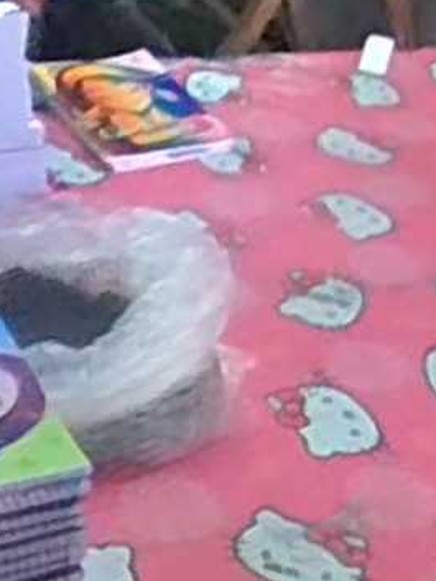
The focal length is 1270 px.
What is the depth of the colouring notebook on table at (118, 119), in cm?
134.2
